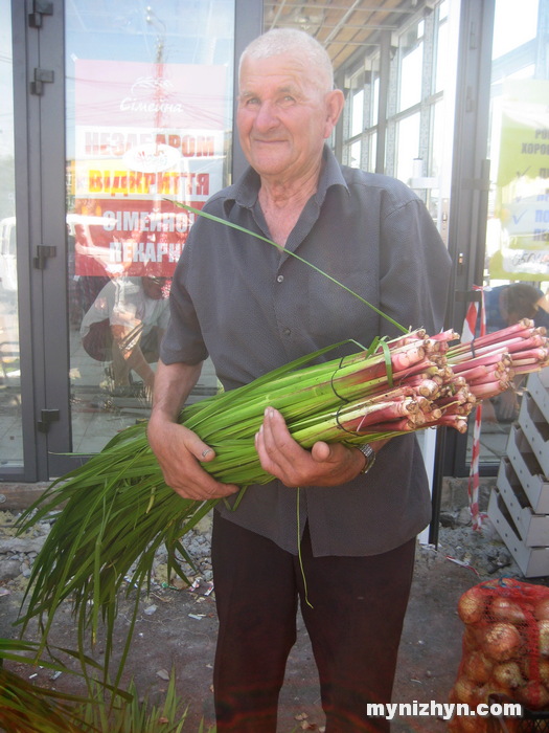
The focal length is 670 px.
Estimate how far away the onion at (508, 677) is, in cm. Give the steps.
Endpoints: (493, 675), (522, 675)
Actual size ≈ 9.2 cm
Size in pixels = 522 − 493 = 29 px
Depth = focal length × actual size / size in pixels = 670 × 9.2 / 29 = 212.6 cm
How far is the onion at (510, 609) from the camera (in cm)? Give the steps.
Endpoints: (490, 607), (525, 616)
Actual size ≈ 12.3 cm
Size in pixels = √((525 − 490)² + (616 − 607)²) = 36 px
Depth = focal length × actual size / size in pixels = 670 × 12.3 / 36 = 228.9 cm
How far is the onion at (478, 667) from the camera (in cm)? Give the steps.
Endpoints: (476, 651), (476, 683)
Actual size ≈ 10.7 cm
Size in pixels = 683 − 651 = 32 px
Depth = focal length × actual size / size in pixels = 670 × 10.7 / 32 = 224.0 cm
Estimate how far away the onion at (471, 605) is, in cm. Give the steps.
Endpoints: (471, 587), (471, 624)
Actual size ≈ 12.9 cm
Size in pixels = 624 − 587 = 37 px
Depth = focal length × actual size / size in pixels = 670 × 12.9 / 37 = 233.6 cm
